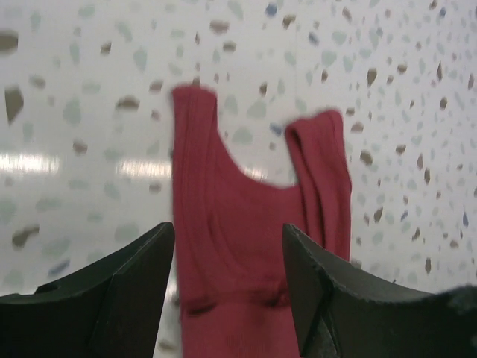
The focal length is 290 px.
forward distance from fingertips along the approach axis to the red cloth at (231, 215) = 0.076 metres.
